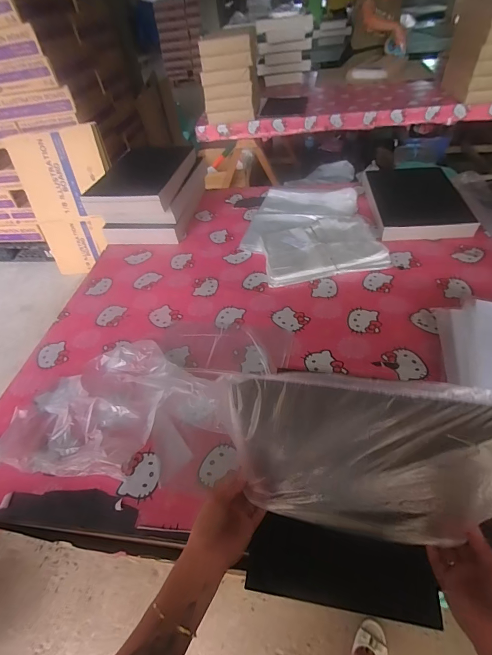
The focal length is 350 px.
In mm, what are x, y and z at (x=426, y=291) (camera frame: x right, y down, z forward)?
(462, -93, 895)

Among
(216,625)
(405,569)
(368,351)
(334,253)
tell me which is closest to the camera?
(405,569)

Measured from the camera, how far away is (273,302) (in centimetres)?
91.5

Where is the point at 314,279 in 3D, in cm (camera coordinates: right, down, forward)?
(18.9, -13.1, 96.0)

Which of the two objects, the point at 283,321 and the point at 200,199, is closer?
the point at 283,321

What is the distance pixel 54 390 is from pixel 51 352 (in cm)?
13.3

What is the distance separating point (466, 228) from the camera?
3.374ft

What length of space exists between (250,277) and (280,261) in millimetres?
100

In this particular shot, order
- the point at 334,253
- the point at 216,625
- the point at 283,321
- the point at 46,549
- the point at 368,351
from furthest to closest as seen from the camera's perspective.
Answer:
the point at 46,549
the point at 216,625
the point at 334,253
the point at 283,321
the point at 368,351

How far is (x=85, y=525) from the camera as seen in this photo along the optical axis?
59.1 cm

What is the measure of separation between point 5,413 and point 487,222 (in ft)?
4.506

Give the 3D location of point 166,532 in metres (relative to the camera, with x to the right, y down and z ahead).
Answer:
(-0.127, 0.328, 0.561)

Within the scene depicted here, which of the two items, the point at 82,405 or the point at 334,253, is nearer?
the point at 82,405

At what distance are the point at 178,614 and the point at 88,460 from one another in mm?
305

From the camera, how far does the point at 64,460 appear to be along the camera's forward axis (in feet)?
2.147

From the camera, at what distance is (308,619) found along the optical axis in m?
1.175

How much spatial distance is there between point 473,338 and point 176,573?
0.649 metres

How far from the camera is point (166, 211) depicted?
111.0cm

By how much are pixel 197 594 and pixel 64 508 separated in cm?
33.5

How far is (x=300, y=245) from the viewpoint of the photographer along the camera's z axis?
3.420 ft

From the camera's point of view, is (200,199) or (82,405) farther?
(200,199)

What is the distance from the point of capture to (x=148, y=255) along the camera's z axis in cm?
116.5

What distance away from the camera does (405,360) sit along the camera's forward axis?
748 millimetres
